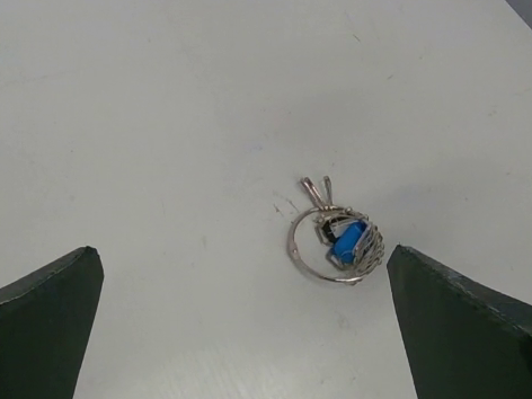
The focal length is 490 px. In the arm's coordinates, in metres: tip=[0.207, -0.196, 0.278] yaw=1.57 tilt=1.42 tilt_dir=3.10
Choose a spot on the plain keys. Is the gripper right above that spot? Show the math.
Plain keys: at (352, 244)
Going straight down, the gripper lands at: (178, 395)
Offset right in the image ≈ 0.148 m
Offset up in the image ≈ 0.135 m
Image right, in the arm's axes = (cos(yaw), sin(yaw)) = (cos(1.57), sin(1.57)) = (0.001, 1.000)
Image up, in the arm's axes = (-sin(yaw), cos(yaw)) = (-1.000, 0.001)
Move = offset right × image right + offset up × image up = 0.148 × (0.001, 1.000) + 0.135 × (-1.000, 0.001) = (-0.135, 0.148) m
Goal = tip + move = (0.207, -0.196) + (-0.135, 0.148) = (0.072, -0.048) m
Length of the move = √((-0.135)² + 0.148²) = 0.200 m
Lined up (within 0.02 m)? 0.200 ≥ 0.02, so no
